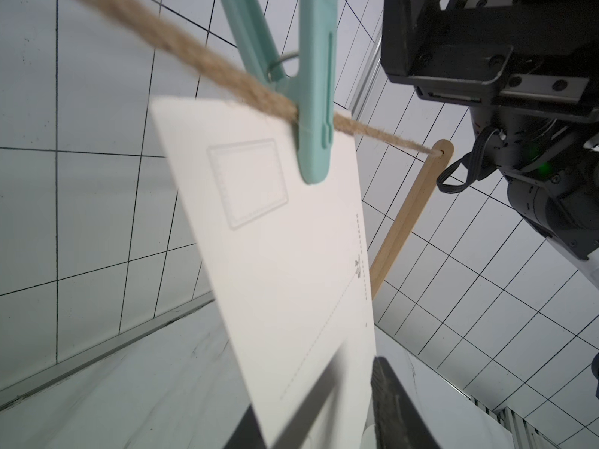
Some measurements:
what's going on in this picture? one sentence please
a mint-green clothespin holds a white card on a rope line, with dark gripper fingers near the card and part of a black robot arm at the upper right.
From the camera, how far is the mint-green peg at (314,98), in cm? Answer in JSON.
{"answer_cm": 6.6}
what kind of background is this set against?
white panels with a dark grid of lines
Is the point at (294,227) further back in the scene than the point at (64,17)? Answer in JSON.
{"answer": false}
Between the mint-green peg at (314,98) and the point at (294,227), what's the distance, in cm? Answer in JSON.
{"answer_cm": 3.3}
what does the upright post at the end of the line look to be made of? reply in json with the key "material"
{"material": "wood"}
Please compute the straight-line distance between the point at (108,116) and the point at (30,302). Give it in cm. Answer in JSON.
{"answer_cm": 23.5}
